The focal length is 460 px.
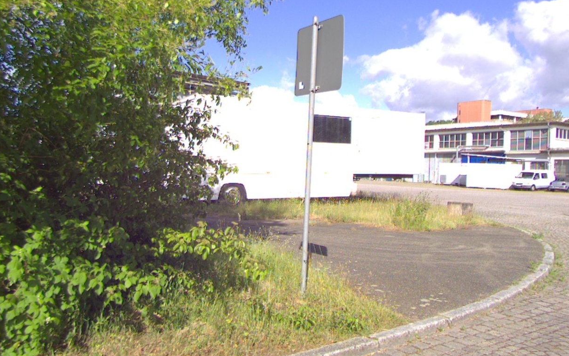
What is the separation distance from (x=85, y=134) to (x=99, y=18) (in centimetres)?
73

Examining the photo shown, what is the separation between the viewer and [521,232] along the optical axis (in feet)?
38.8

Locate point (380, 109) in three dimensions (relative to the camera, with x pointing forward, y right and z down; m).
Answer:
(18.63, 3.76, -2.63)

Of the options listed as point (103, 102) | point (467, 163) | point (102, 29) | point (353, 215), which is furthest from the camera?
point (467, 163)

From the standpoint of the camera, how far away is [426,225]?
1215cm

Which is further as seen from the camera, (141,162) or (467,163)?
(467,163)

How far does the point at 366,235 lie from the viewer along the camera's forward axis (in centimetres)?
1023

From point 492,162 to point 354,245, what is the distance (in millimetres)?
47853

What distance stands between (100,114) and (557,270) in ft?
24.6

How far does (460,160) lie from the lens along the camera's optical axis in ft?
193

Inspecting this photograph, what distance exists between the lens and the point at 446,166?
59.7m

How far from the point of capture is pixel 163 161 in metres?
4.79

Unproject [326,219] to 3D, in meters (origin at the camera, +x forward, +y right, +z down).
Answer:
(12.74, 1.12, 1.09)

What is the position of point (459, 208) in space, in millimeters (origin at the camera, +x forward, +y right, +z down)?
(16376, 5939, 1000)

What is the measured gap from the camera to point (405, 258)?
7.63 m

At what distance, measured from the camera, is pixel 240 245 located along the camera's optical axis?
21.2ft

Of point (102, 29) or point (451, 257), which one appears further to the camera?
point (451, 257)

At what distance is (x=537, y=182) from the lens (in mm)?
49959

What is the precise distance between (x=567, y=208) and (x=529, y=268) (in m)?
18.4

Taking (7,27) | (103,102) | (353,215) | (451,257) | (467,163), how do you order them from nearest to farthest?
(7,27) → (103,102) → (451,257) → (353,215) → (467,163)

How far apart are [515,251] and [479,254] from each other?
3.82 feet

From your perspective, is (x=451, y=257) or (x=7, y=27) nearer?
(x=7, y=27)

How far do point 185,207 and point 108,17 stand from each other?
3.64 meters
